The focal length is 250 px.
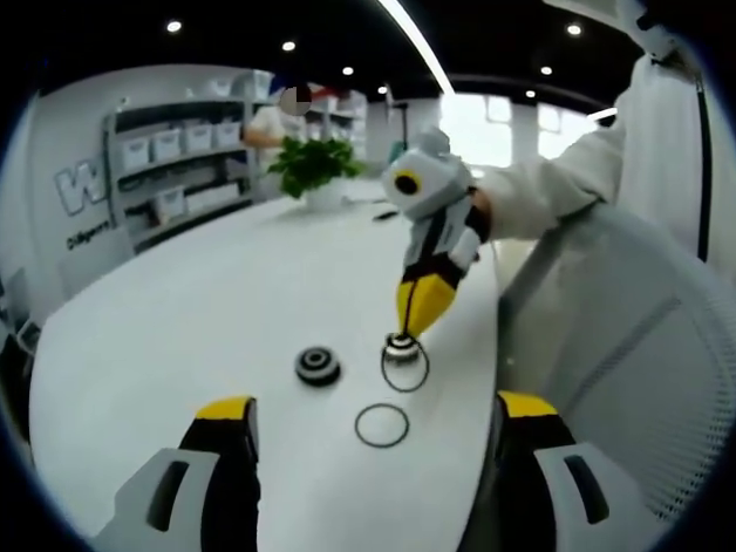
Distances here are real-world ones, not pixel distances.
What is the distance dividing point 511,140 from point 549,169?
17.299 ft

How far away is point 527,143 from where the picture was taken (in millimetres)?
3795

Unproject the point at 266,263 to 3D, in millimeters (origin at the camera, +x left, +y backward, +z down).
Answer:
(212, -494, -28)

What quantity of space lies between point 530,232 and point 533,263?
57mm

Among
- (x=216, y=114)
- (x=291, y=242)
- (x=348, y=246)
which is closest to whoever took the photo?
(x=348, y=246)

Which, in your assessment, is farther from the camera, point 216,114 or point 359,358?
point 216,114

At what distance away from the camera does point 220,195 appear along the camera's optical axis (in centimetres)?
221.9

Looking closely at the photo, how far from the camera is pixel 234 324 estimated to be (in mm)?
309

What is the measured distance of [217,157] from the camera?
7.158ft

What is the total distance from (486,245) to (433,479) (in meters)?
0.511

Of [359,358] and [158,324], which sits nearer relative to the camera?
[359,358]

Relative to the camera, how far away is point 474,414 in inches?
7.01

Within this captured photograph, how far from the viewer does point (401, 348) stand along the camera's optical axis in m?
0.240

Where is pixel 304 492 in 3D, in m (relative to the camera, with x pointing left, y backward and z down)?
(0.046, -0.123, 0.153)

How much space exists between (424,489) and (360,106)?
201.75 inches

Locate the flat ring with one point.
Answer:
(381, 427)

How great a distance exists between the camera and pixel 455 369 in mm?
228

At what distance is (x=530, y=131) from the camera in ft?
12.028
